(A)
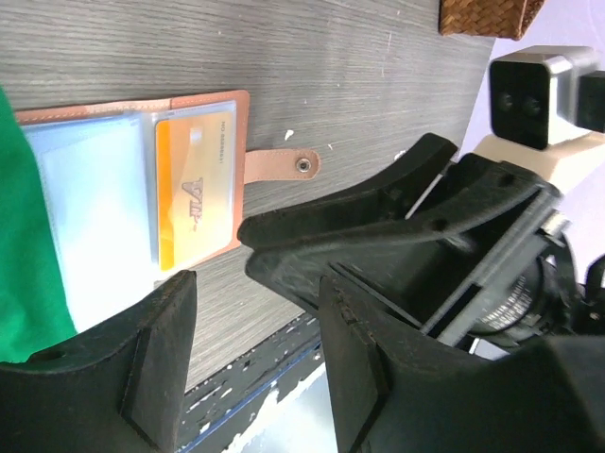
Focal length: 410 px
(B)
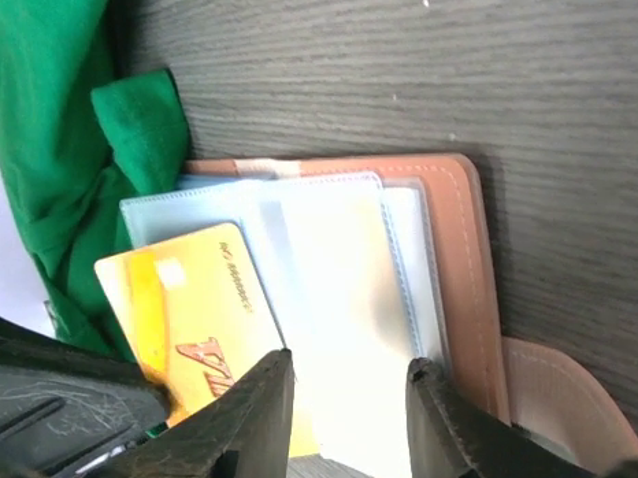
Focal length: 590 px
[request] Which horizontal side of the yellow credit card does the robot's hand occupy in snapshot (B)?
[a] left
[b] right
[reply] [b]
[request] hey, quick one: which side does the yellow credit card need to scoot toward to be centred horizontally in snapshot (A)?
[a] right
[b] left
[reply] [a]
